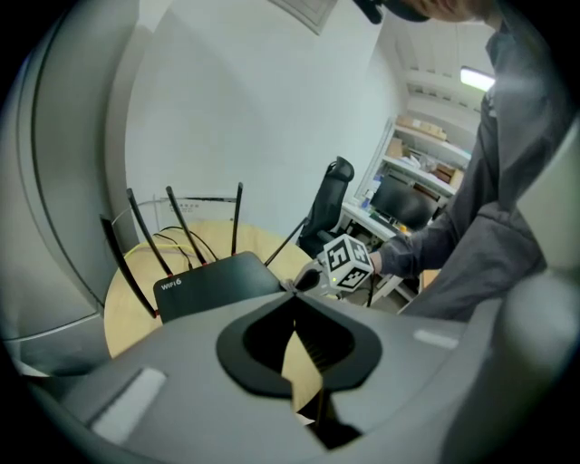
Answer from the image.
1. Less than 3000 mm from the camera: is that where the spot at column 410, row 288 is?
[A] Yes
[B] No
A
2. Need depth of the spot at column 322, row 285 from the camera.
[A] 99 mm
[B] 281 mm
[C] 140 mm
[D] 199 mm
B
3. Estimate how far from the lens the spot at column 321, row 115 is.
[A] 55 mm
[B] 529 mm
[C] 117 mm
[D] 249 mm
B
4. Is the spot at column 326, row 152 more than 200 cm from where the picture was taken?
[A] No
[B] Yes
A
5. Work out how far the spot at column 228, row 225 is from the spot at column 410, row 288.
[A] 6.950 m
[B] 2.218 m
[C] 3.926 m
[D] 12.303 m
B
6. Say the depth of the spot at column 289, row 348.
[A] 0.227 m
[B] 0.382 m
A
